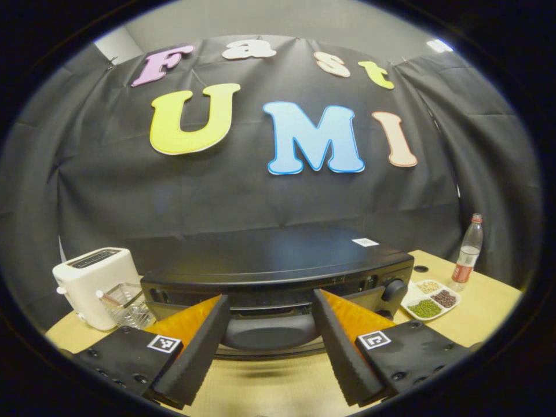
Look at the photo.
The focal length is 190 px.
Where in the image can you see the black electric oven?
x=277, y=261
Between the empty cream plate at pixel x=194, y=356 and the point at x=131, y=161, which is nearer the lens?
no empty cream plate in view
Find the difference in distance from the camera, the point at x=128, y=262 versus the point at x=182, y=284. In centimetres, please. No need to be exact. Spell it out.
nineteen centimetres
